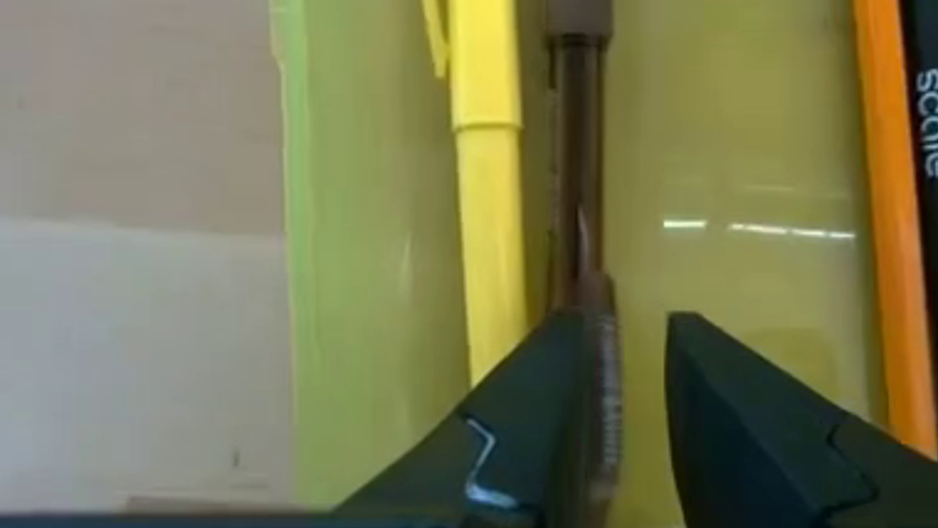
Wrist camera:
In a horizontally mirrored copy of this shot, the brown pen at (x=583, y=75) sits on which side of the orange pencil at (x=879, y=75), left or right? right
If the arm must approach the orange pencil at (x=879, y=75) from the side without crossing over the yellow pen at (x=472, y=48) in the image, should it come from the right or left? right
